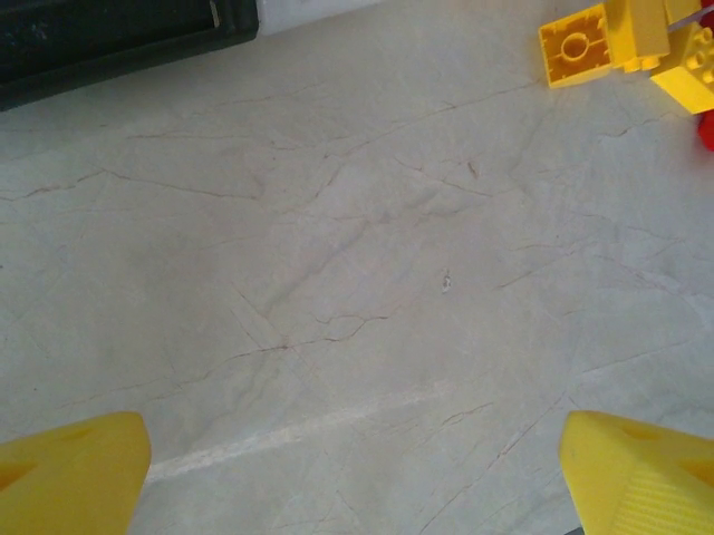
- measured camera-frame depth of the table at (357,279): 0.209 metres
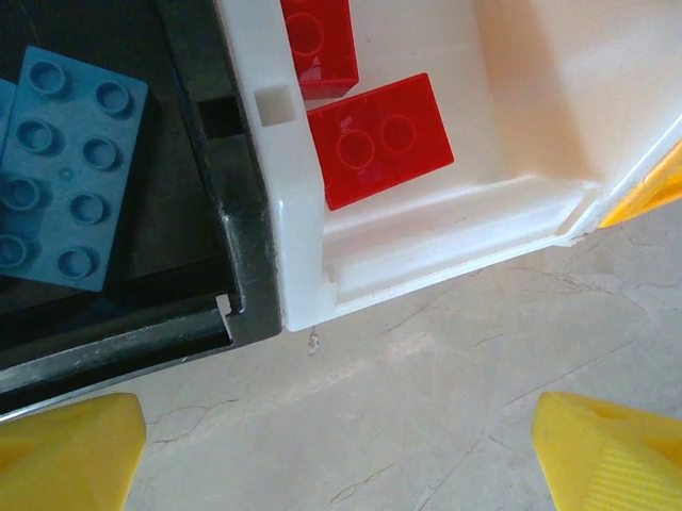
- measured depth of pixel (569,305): 0.227 metres
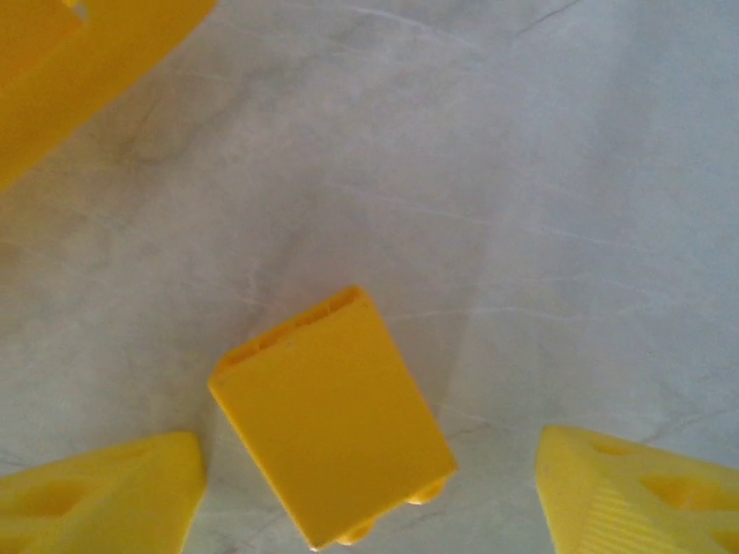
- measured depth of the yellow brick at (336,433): 0.079 metres
